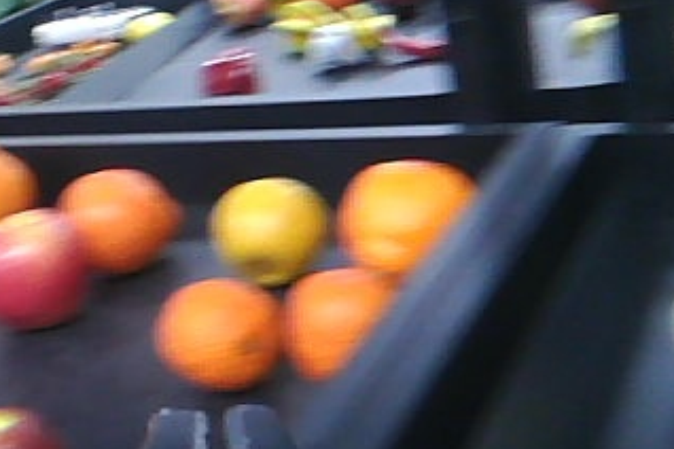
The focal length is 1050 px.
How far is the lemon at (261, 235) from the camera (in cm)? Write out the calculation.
Actual size ~ 8.7 cm
Edges: (231, 266), (310, 187)
Size in the image = sqrt((310 - 231)**2 + (266 - 187)**2) = 112 px
Depth = focal length * actual size / size in the image = 1050 * 8.7 / 112 = 81.6 cm
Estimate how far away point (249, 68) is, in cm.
130.3
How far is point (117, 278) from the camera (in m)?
0.908
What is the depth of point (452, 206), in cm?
73.3
